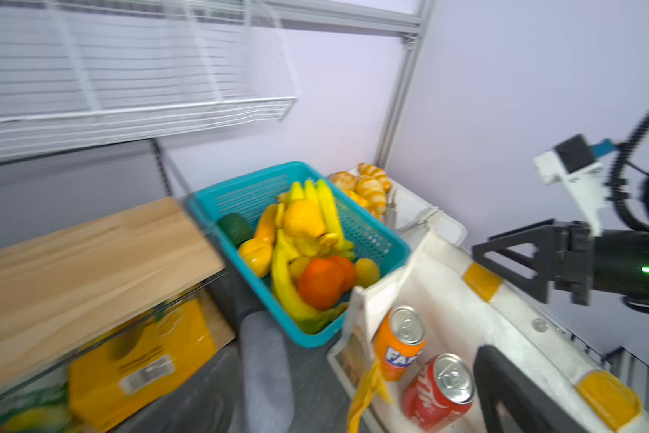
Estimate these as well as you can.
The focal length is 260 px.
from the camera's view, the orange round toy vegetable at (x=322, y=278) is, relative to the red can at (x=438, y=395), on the left.
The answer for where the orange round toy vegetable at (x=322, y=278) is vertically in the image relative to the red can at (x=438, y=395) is up.
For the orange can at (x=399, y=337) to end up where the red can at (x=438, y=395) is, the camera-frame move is 0.040 m to the right, 0.051 m down and 0.034 m back.
